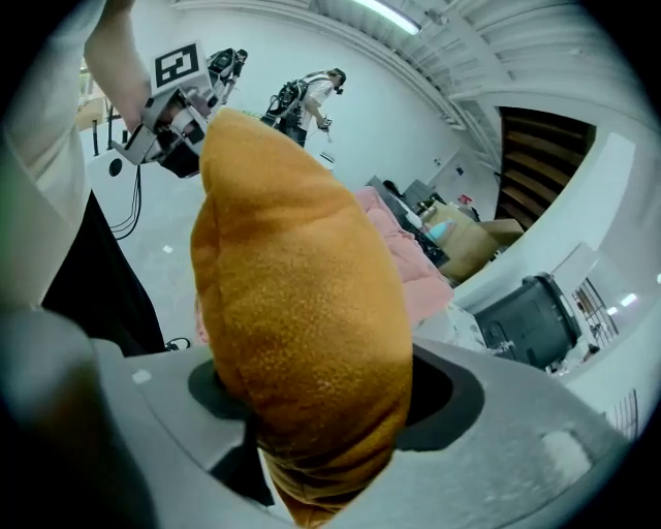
Identify the one closer to the camera: the spot at pixel [220, 279] or the spot at pixel [447, 151]. Answer: The spot at pixel [220, 279]
Determine the additional camera distance of the spot at pixel [461, 279] over the spot at pixel [238, 265]. No need to be exact. Answer: Roughly 100 centimetres
distance from camera to the spot at pixel [418, 142]? No need to be exact. Answer: Roughly 229 centimetres
What's the distance to the spot at pixel [283, 293] from the camera position? No need to be exact. Answer: Roughly 6 centimetres
